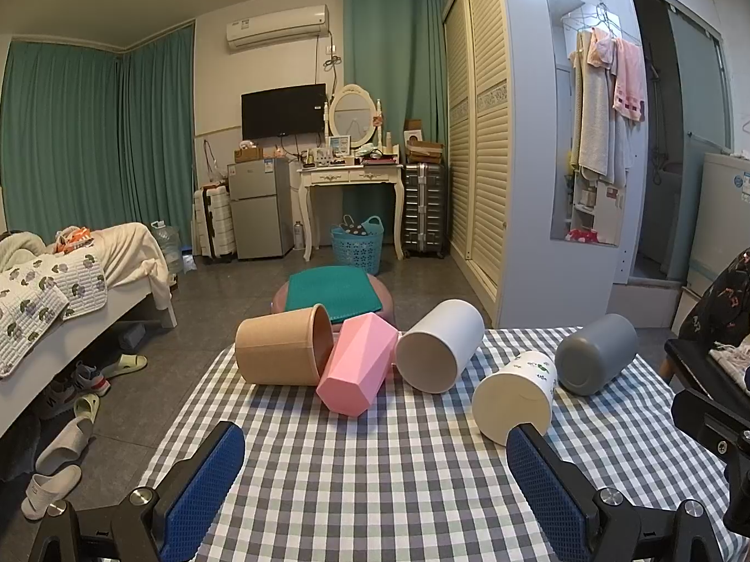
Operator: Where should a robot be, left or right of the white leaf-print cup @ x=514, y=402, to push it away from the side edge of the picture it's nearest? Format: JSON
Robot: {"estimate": "right"}
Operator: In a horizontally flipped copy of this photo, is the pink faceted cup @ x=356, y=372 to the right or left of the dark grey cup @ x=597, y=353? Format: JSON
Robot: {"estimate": "right"}
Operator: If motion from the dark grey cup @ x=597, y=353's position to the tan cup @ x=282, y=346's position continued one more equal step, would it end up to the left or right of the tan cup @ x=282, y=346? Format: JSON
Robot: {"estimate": "left"}
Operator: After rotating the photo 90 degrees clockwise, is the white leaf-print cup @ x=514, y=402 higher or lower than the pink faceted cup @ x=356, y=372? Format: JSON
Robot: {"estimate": "lower"}
